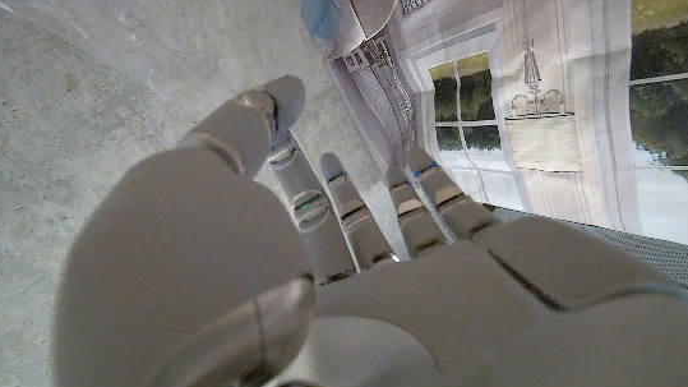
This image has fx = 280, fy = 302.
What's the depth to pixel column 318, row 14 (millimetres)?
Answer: 812mm
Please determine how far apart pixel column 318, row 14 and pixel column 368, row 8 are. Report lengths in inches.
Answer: 7.2in
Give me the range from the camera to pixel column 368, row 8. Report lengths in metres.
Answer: 0.699m
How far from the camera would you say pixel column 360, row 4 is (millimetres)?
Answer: 701mm
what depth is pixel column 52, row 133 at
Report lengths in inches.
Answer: 24.1in
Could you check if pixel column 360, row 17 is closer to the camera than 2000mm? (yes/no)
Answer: yes
